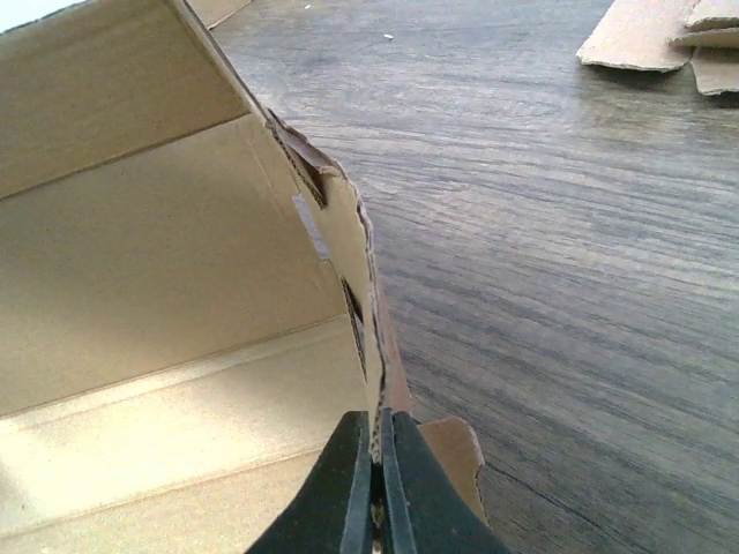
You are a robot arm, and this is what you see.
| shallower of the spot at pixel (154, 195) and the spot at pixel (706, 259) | The spot at pixel (154, 195). |
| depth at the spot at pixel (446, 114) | 0.290 m. |
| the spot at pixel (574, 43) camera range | 0.300 m. |
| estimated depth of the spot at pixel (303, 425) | 0.164 m. |
